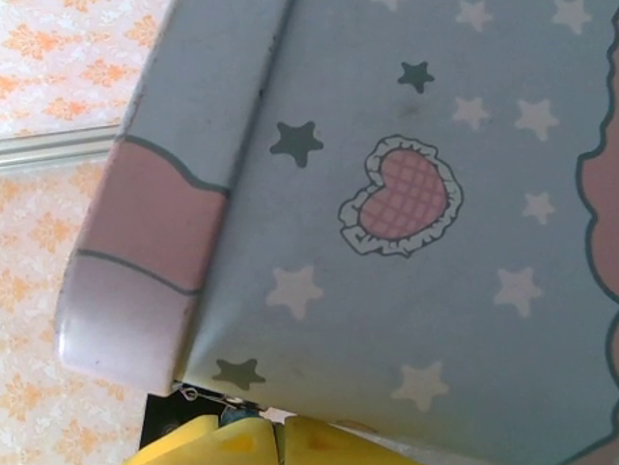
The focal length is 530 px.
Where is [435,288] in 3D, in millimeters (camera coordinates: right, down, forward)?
(18, 8, 76)

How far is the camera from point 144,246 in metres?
0.070

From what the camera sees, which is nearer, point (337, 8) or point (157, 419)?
point (337, 8)

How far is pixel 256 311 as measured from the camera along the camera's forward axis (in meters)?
0.073

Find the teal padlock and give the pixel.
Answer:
(237,418)

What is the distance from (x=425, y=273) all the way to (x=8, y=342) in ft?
2.425

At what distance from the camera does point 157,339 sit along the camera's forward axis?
0.071m

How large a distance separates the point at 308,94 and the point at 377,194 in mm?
18

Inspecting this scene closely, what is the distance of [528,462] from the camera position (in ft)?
0.262

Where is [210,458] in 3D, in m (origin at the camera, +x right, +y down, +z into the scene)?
(-0.014, 0.032, 0.073)

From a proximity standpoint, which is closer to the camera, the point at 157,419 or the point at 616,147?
the point at 616,147

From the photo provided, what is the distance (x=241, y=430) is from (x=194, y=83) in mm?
53

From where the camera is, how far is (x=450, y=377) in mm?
75

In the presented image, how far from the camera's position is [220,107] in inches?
2.96

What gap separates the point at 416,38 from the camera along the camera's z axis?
8.4 centimetres

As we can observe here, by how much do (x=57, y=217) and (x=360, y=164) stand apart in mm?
744

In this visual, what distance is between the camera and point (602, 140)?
82mm
